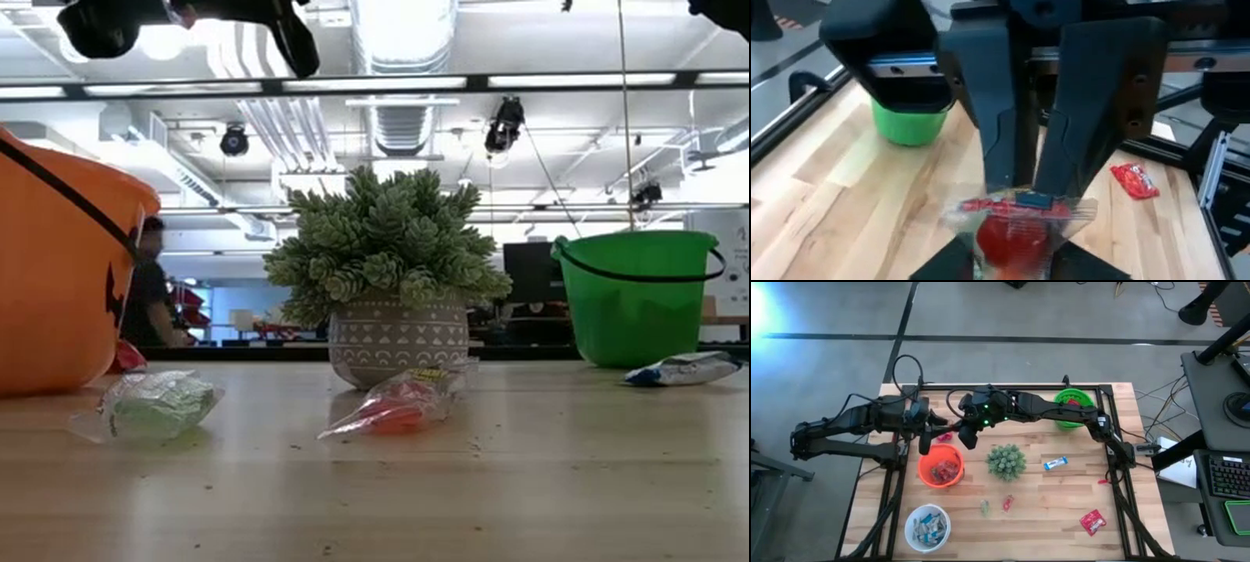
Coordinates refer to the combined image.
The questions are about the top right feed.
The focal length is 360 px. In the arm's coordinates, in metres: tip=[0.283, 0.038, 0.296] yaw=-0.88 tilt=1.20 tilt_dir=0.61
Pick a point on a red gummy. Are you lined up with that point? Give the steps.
Red gummy: pixel (1007, 249)
Going straight down, the gripper lands at: (1009, 248)
Error right in the picture: about -0.004 m
Error up in the picture: about -0.007 m
Picture right, in the arm's axes = (cos(yaw), sin(yaw)) = (cos(-0.88), sin(-0.88)) = (0.637, -0.771)
Picture up, in the arm's axes = (-sin(yaw), cos(yaw)) = (0.771, 0.637)
Move = error right * picture right + error up * picture up = -0.004 * (0.637, -0.771) + (-0.007) * (0.771, 0.637) = (-0.008, -0.001) m
Target = tip + move = (0.283, 0.038) + (-0.008, -0.001) = (0.275, 0.037) m
Distance to move = sqrt((-0.008)^2 + (-0.001)^2) = 0.008 m
Lined up (within 0.02 m)? 0.008 < 0.02, so yes
